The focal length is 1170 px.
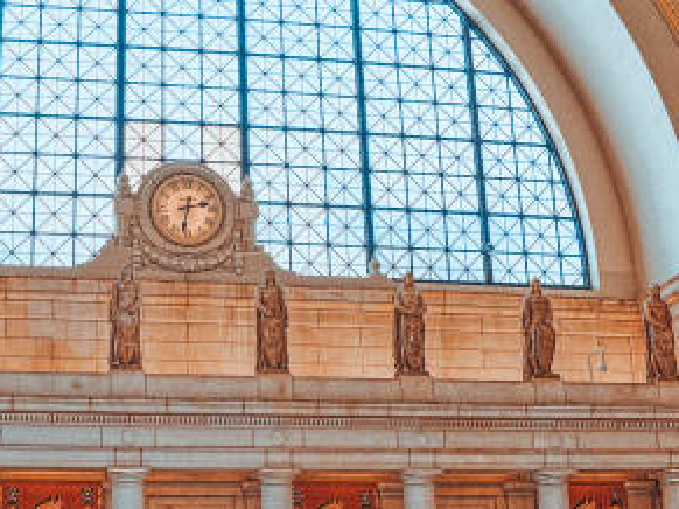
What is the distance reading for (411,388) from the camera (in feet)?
68.9

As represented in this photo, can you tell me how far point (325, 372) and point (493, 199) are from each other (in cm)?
567

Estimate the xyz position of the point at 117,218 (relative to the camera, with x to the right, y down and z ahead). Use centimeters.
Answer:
(-435, -72, 2274)

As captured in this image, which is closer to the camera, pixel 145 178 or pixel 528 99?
pixel 145 178

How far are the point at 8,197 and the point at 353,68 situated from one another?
26.3 ft

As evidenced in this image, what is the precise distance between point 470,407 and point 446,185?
6169 mm

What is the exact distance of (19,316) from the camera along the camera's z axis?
71.7 feet

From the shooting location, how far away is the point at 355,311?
23.5m

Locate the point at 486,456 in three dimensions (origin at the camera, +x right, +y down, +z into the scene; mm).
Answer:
(2616, 3618, 21092)

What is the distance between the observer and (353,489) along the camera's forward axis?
2211 centimetres

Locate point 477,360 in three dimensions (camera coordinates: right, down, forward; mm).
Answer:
(2778, 2170, 24079)

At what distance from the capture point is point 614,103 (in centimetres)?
2573

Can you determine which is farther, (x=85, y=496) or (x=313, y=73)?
(x=313, y=73)

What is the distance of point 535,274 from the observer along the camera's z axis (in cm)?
2530

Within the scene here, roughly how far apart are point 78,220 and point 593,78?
11.5 metres

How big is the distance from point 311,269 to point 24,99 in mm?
6874

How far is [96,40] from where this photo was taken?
80.8 feet

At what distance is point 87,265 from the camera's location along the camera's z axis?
22326 mm

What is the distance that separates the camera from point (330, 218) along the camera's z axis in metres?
24.4

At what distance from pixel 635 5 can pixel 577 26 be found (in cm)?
183
